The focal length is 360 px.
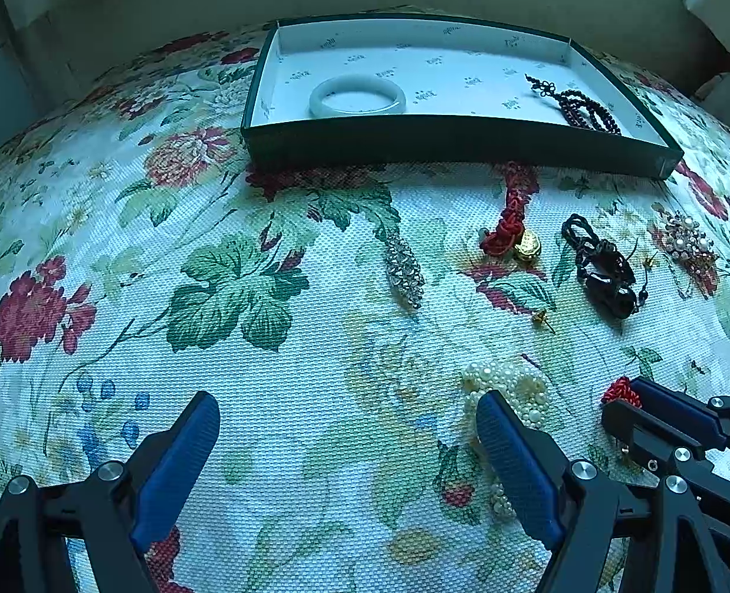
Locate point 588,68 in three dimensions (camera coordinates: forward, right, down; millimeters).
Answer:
(280, 244, -245)

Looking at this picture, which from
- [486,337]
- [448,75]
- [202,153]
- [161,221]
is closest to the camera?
[486,337]

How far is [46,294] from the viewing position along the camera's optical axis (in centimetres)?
16.5

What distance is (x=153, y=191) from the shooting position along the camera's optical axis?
7.99 inches

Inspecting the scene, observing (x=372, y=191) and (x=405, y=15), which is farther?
(x=405, y=15)

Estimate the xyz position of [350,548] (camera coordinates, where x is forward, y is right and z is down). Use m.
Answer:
(0.112, -0.004, 0.094)

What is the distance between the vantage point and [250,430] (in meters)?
0.135

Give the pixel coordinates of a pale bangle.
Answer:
(358, 96)

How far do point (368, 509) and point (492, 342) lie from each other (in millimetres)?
87

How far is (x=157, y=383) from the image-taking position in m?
0.142

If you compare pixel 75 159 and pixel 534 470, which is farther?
pixel 75 159

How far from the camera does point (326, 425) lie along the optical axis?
137mm

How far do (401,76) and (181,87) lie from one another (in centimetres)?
20.9

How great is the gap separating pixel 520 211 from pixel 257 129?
0.148 metres

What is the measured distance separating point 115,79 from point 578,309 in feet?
1.925

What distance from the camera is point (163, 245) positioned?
180mm

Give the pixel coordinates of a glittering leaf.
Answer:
(404, 270)

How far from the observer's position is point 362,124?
0.180 m

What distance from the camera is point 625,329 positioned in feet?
0.513

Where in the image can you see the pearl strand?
[512, 391]
